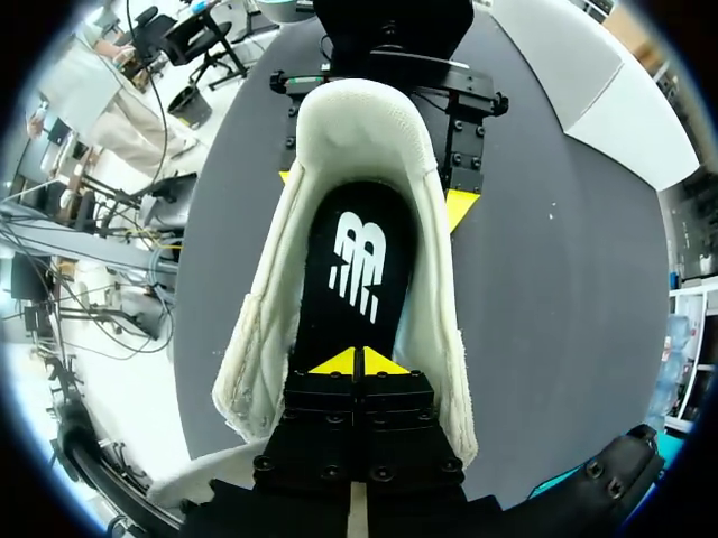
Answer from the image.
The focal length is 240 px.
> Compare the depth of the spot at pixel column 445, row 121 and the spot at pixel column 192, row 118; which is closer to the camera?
spot at pixel column 445, row 121
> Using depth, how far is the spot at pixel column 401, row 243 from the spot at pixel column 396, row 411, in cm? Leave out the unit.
8.3
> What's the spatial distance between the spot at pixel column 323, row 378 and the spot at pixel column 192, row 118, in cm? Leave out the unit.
181.7
